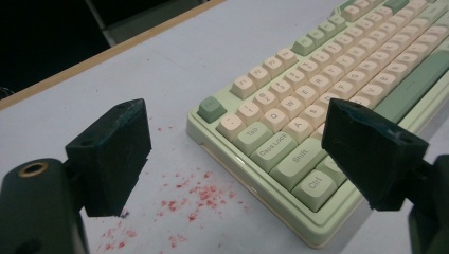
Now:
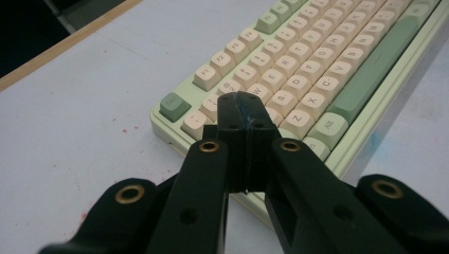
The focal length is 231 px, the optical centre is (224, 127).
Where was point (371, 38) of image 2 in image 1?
[403, 67]
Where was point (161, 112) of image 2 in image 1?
[198, 113]
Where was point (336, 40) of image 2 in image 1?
[369, 66]
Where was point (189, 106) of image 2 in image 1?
[224, 110]
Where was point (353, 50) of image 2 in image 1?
[385, 75]
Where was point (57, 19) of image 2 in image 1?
[102, 33]
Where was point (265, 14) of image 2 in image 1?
[301, 38]
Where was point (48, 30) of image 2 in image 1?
[92, 41]
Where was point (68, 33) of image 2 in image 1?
[109, 45]
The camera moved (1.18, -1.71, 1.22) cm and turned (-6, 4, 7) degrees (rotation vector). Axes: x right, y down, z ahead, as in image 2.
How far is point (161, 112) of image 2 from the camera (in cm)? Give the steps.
In image 1: (198, 113)
Lens distortion: small
Corrected for the turn = (198, 113) rotated by (6, -4, -7) degrees = (178, 93)
Parallax in y = 93 - 112 = -19 px
Pixels from centre = 93 - 127 = -34 px
Depth = (focal length · move down - pixels from centre · move ahead) / parallax = (231 · (-1.71) - (-34) · 1.22) / (-19) = (-395.01 - (-41.48)) / (-19) = -353.53 / (-19) = 18.6 cm
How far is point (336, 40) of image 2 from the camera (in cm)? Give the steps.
In image 1: (369, 66)
Lens distortion: small
Corrected for the turn = (369, 66) rotated by (6, -4, -7) degrees = (342, 26)
Parallax in y = 26 - 40 = -14 px
Pixels from centre = 26 - 127 = -101 px
Depth = (focal length · move down - pixels from centre · move ahead) / parallax = (231 · (-1.71) - (-101) · 1.22) / (-14) = (-395.01 - (-123.22)) / (-14) = -271.79 / (-14) = 19.4 cm
